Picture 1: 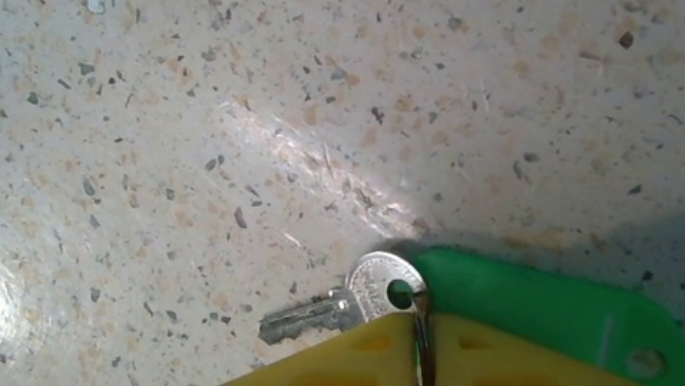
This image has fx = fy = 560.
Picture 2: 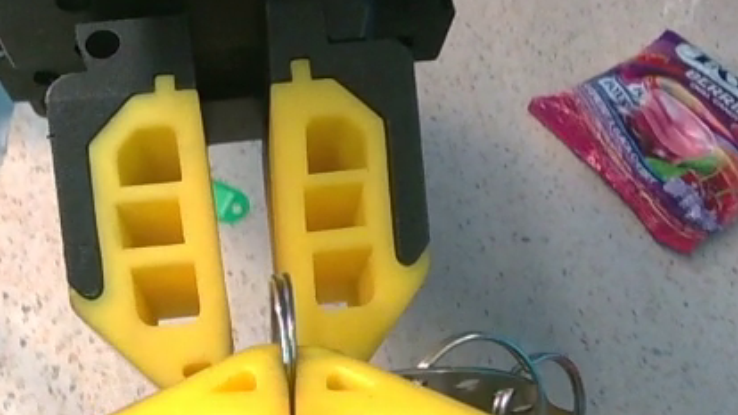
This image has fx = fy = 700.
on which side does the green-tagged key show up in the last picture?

left

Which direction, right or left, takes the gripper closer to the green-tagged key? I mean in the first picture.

right

